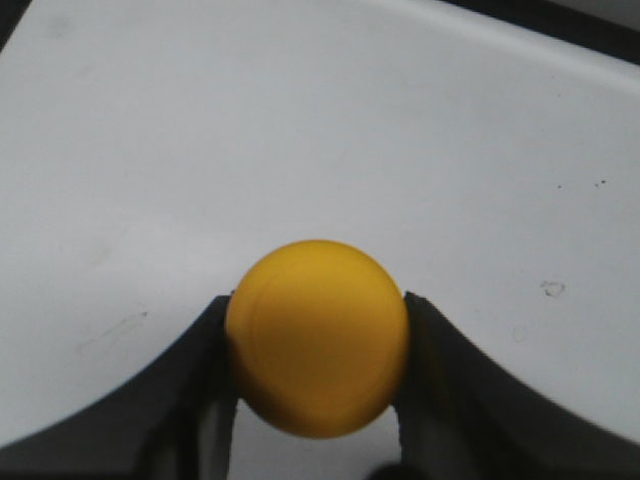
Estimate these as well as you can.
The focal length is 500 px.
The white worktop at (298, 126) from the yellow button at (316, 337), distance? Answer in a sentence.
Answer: They're about 12 cm apart.
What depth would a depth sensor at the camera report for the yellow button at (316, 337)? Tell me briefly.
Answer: 10 cm, roughly.
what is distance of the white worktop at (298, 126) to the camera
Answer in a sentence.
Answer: It's roughly 21 cm from the lens.
